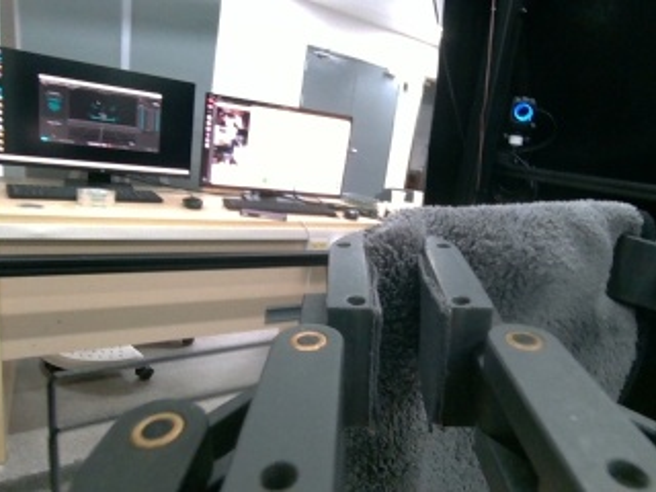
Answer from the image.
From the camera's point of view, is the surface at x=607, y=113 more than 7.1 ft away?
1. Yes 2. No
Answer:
2
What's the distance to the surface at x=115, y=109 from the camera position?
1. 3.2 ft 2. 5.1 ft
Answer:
2
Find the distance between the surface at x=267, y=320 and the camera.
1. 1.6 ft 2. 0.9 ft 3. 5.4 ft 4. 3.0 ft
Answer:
3
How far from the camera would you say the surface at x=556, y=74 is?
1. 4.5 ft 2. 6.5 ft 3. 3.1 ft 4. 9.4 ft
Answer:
1
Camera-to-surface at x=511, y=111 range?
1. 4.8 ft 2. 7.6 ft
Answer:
1
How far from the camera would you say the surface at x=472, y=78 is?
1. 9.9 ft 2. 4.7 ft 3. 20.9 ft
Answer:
2
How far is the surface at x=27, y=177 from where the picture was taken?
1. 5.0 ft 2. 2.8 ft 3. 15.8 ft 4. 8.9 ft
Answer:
1
